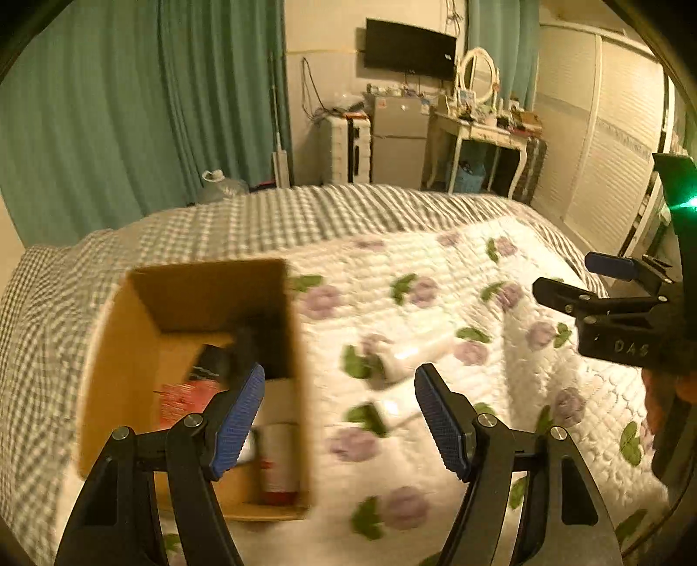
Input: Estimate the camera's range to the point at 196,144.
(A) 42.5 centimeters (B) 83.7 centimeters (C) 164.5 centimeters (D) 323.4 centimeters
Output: C
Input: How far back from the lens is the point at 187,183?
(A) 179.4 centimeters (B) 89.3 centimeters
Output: A
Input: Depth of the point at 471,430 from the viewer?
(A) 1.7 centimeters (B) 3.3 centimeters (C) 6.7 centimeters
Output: C
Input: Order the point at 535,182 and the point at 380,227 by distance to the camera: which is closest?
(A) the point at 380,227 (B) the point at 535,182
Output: A
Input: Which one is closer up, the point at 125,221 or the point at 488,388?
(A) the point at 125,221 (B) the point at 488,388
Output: B
